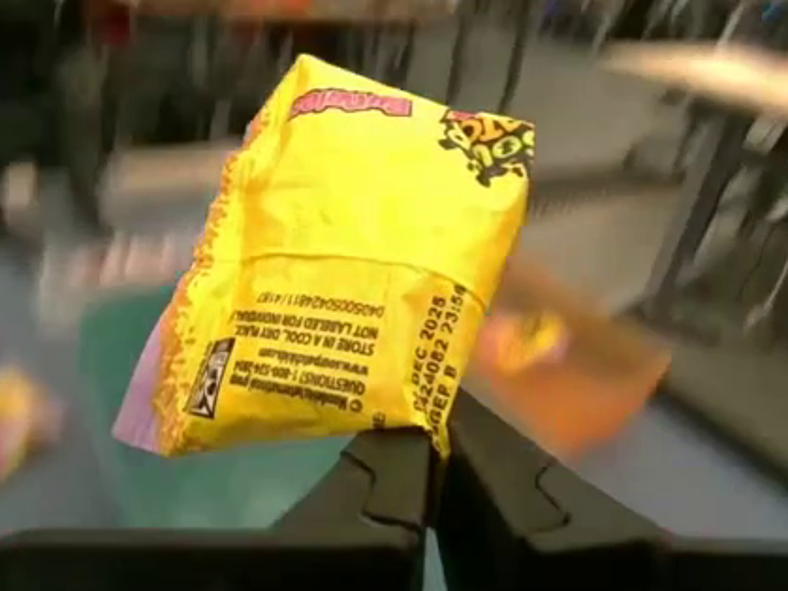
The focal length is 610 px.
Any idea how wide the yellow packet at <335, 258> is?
about 49 millimetres
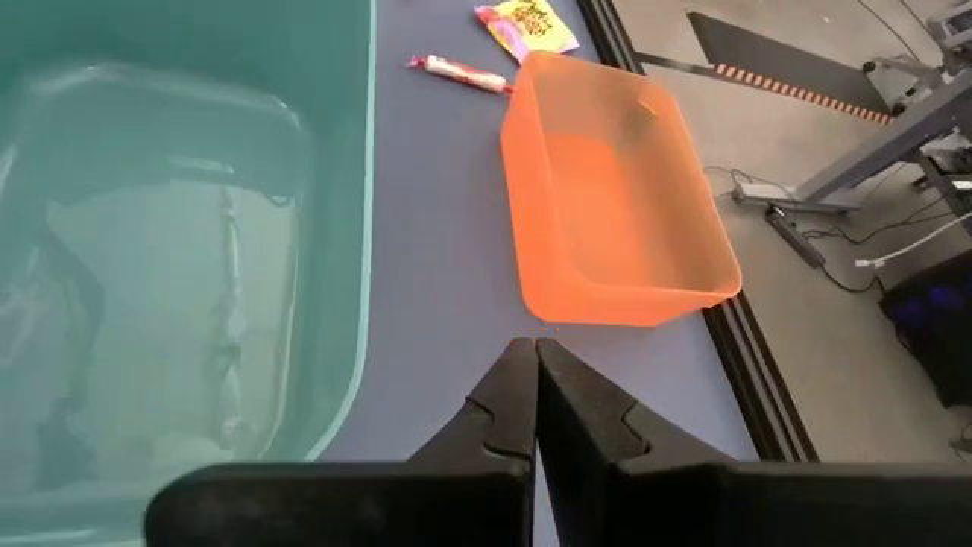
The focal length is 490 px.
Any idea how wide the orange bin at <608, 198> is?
about 138 millimetres
